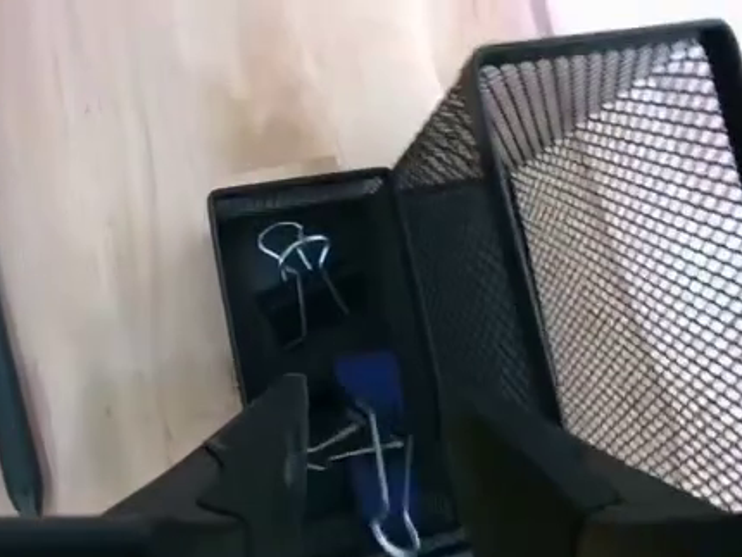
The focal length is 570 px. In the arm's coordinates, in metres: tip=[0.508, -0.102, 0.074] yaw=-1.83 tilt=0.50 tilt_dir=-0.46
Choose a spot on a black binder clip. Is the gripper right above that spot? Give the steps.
Black binder clip: at (299, 280)
Spot straight below the gripper: (340, 396)
Error right in the image ≈ -0.013 m
Error up in the image ≈ 0.039 m
Image right, in the arm's axes = (cos(yaw), sin(yaw)) = (cos(-1.83), sin(-1.83)) = (-0.256, -0.967)
Image up, in the arm's axes = (-sin(yaw), cos(yaw)) = (0.967, -0.256)
Move = error right * image right + error up * image up = -0.013 * (-0.256, -0.967) + 0.039 * (0.967, -0.256) = (0.041, 0.003) m
New position = tip + move = (0.508, -0.102) + (0.041, 0.003) = (0.549, -0.099) m
Distance to move = sqrt(0.041^2 + 0.003^2) = 0.041 m
Lined up (within 0.02 m)? 0.041 >= 0.02, so no
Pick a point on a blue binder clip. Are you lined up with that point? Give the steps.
Blue binder clip: at (370, 452)
Spot straight below the gripper: (340, 396)
Error right in the image ≈ 0.010 m
Error up in the image ≈ -0.018 m
Image right, in the arm's axes = (cos(yaw), sin(yaw)) = (cos(-1.83), sin(-1.83)) = (-0.256, -0.967)
Image up, in the arm's axes = (-sin(yaw), cos(yaw)) = (0.967, -0.256)
Move = error right * image right + error up * image up = 0.010 * (-0.256, -0.967) + (-0.018) * (0.967, -0.256) = (-0.020, -0.005) m
New position = tip + move = (0.508, -0.102) + (-0.020, -0.005) = (0.488, -0.107) m
Distance to move = sqrt((-0.020)^2 + (-0.005)^2) = 0.021 m
Lined up (within 0.02 m)? 0.021 >= 0.02, so no
